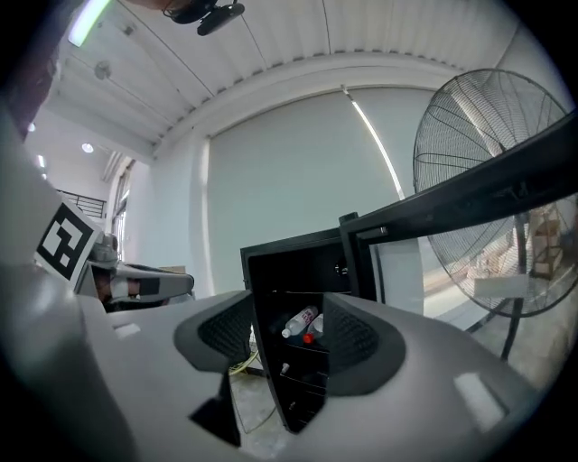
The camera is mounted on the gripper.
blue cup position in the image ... Not found
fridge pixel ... <271, 272>
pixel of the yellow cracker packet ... Not in the image
